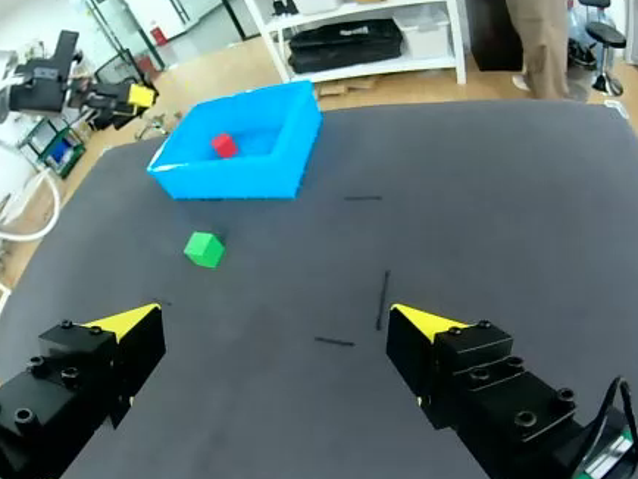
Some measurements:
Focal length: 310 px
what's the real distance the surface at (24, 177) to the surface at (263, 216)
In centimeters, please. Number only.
432.4
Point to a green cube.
(205, 246)
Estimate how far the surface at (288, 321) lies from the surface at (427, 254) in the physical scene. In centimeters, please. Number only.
14.5
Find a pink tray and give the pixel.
no pink tray visible
